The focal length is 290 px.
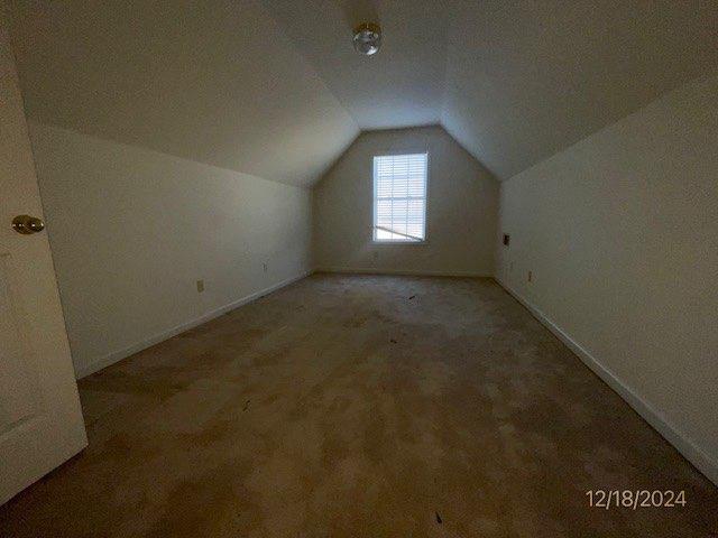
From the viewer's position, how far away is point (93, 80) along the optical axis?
5.22 feet

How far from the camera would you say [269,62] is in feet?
7.29

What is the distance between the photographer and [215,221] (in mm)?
3029

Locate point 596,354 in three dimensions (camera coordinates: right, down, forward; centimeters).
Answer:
(154, 56, 187)

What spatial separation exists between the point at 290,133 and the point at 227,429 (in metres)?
3.01

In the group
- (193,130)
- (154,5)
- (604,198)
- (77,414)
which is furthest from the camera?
(193,130)

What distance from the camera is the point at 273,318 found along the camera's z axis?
2.95 metres

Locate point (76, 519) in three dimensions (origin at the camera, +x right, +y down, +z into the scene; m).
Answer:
(-0.94, 0.84, 0.96)

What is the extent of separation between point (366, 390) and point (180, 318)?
1913 mm

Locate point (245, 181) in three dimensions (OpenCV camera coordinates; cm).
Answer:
(-138, -107, 348)

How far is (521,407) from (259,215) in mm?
3460

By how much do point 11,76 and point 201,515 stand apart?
5.35 feet

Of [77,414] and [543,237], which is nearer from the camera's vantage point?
[77,414]

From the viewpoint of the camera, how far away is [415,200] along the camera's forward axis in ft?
16.5

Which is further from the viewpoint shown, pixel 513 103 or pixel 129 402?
pixel 513 103

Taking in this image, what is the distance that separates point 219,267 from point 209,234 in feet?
1.21

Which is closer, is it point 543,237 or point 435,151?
point 543,237

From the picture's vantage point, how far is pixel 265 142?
3148 millimetres

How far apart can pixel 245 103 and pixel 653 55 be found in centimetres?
258

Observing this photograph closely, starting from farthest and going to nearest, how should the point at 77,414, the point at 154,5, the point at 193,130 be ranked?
the point at 193,130
the point at 154,5
the point at 77,414

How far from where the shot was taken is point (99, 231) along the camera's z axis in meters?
1.93

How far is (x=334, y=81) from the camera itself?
289 centimetres

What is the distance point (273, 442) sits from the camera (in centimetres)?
130
